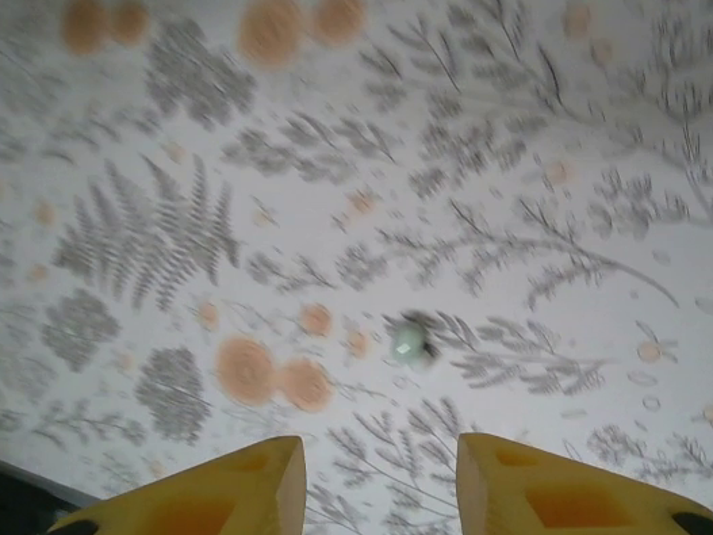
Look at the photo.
The camera depth at the point at (141, 217) is 34.0 centimetres.
The camera depth at the point at (356, 267) is 28.1 centimetres.
The camera is separated from the point at (627, 102) by 22.3 centimetres.
Of the point at (702, 161) and the point at (453, 80), the more remote from the camera is the point at (453, 80).
